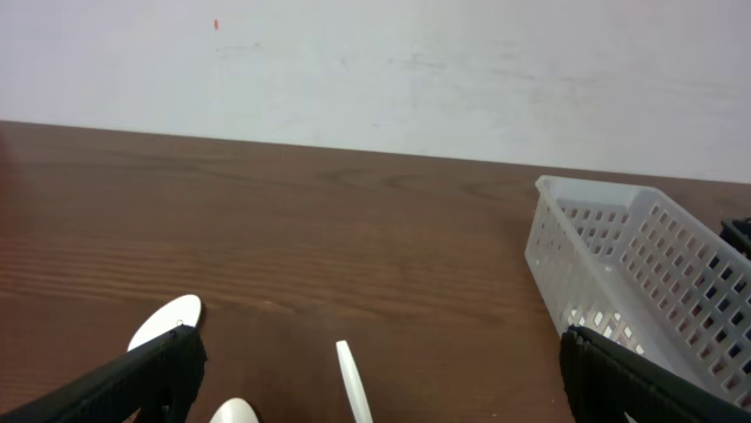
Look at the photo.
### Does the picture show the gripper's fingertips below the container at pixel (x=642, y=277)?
yes

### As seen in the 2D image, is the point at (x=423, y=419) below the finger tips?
yes

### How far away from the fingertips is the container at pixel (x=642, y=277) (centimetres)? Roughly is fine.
38

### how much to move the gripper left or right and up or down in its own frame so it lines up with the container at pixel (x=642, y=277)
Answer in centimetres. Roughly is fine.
right 26, down 15

